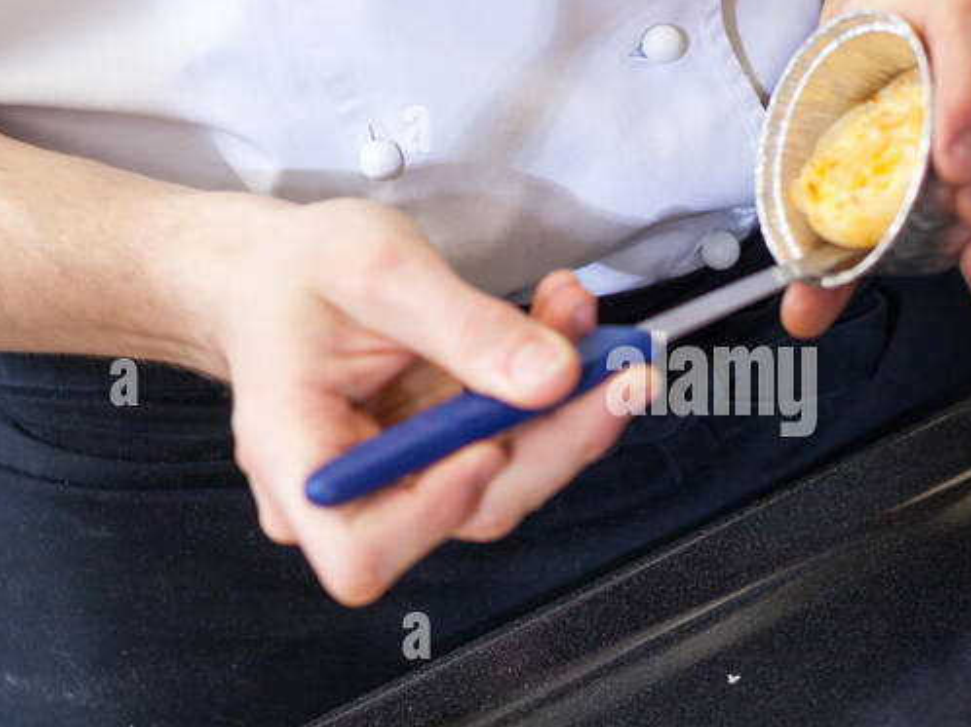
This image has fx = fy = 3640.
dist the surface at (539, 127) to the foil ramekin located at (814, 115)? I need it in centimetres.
10.7 cm
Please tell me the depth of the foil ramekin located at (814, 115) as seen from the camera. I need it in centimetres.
104.6 cm
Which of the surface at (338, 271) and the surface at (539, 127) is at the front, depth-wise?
the surface at (338, 271)
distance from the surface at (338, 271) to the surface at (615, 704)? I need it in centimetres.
16.2 cm
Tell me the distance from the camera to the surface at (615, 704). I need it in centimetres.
103.0 cm
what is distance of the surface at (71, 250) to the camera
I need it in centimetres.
101.8 cm
